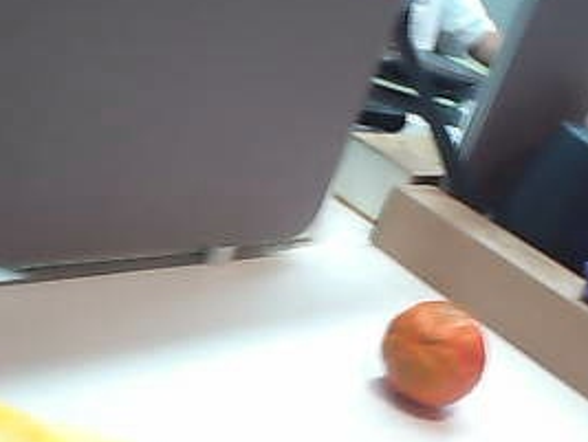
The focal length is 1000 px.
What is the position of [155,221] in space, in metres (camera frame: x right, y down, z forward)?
(-0.106, 0.000, 0.767)

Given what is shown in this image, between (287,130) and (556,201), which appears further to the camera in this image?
(556,201)

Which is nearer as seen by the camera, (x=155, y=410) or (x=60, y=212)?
(x=155, y=410)

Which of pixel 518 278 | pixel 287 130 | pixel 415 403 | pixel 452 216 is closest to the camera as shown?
pixel 415 403

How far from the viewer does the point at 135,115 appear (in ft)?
2.277

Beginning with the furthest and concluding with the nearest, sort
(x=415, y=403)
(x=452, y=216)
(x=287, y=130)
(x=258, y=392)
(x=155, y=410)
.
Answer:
(x=452, y=216)
(x=287, y=130)
(x=415, y=403)
(x=258, y=392)
(x=155, y=410)

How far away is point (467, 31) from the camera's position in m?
2.247

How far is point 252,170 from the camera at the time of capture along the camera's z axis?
809 millimetres

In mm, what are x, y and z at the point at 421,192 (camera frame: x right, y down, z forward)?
(130, -29, 1010)

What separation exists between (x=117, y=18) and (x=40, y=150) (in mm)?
100

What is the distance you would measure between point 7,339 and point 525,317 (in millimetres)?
461

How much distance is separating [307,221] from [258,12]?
24.1 centimetres

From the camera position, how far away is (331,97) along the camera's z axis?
823 millimetres

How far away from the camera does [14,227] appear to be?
0.680 m

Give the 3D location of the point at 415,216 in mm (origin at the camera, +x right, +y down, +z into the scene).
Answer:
(120, -4, 982)

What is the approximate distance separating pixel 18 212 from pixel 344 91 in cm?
29.3

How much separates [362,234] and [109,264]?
1.074 feet

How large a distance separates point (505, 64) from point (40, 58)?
1.711 ft

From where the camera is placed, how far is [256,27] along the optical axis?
28.43 inches

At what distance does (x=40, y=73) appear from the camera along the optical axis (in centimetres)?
62.5

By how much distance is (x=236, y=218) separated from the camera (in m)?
0.831

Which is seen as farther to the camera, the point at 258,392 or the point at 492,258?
the point at 492,258

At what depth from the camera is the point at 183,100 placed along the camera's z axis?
71.6cm
